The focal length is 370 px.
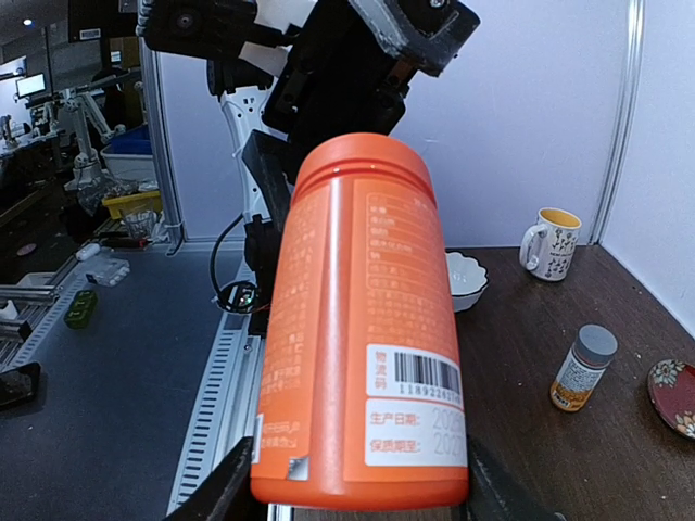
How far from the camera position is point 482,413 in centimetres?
40.0

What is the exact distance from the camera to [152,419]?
375mm

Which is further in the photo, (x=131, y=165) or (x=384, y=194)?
(x=131, y=165)

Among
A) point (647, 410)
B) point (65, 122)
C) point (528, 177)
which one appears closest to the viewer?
point (647, 410)

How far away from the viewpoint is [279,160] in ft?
0.593

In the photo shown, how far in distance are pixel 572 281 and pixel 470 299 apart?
0.878ft

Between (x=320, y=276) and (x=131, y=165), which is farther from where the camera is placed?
(x=131, y=165)

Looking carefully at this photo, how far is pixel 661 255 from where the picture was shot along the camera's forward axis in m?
0.594

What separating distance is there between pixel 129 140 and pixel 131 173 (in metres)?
0.086

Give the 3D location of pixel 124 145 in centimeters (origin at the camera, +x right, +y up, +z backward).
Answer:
(-59.6, 29.2, -80.5)

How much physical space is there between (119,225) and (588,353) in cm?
99.2

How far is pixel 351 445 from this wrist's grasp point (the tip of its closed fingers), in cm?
3.7

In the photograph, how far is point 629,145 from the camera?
26.49 inches

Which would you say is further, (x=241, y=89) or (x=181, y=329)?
(x=181, y=329)

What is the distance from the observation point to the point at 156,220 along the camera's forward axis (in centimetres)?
79.3

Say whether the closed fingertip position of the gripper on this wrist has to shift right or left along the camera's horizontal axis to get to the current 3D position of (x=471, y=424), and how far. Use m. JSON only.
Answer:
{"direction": "right", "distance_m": 0.138}

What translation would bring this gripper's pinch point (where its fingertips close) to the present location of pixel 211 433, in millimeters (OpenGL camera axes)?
(-164, -147, -277)

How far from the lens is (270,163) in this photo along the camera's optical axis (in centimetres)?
17.4

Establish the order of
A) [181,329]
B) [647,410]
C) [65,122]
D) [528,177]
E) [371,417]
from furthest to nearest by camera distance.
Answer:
[65,122], [528,177], [181,329], [647,410], [371,417]

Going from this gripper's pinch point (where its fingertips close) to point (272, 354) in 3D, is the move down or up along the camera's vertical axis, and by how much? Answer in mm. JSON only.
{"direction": "up", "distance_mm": 32}

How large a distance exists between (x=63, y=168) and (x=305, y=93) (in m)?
4.371

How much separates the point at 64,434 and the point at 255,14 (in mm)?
501

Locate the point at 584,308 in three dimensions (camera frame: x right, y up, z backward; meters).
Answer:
(0.416, -0.092, -0.567)

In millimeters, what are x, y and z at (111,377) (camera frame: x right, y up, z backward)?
(-339, -168, -423)

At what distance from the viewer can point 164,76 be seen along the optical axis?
1.933 ft

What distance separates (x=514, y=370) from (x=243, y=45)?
1.588 feet

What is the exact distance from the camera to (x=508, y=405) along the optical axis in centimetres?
40.7
